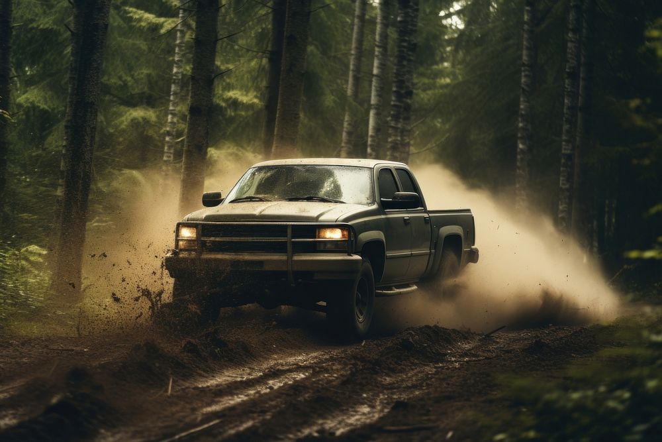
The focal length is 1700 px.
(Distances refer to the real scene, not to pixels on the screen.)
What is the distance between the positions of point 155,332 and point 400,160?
24.8 m

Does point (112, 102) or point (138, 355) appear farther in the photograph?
point (112, 102)

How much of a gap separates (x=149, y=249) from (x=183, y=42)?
65.6 ft

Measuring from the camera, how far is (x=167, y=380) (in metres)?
14.8

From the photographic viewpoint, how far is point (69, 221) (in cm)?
2569

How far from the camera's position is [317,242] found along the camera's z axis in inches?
786

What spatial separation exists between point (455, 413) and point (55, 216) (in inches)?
768

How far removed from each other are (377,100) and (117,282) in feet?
53.4

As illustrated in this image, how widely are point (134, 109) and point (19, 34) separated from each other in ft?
18.3

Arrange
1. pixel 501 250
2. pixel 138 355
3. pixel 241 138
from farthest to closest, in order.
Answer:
pixel 241 138 → pixel 501 250 → pixel 138 355

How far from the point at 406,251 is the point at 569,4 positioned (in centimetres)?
2509

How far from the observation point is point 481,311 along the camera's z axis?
28.0 metres

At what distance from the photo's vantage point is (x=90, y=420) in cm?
1173

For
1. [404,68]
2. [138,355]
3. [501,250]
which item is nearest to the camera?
[138,355]

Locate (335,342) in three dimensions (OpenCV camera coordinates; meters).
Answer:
(0.06, 1.49, 20.72)

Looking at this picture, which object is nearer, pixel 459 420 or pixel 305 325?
pixel 459 420

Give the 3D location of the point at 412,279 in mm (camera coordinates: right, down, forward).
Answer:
(1178, 856, 24672)

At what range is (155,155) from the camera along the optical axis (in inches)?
2195

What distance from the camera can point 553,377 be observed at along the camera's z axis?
51.4 ft

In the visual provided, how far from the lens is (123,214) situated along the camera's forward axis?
43906 mm

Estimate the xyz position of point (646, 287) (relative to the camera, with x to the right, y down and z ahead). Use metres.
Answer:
(7.84, 1.65, 42.22)

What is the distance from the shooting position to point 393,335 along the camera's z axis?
2264 centimetres
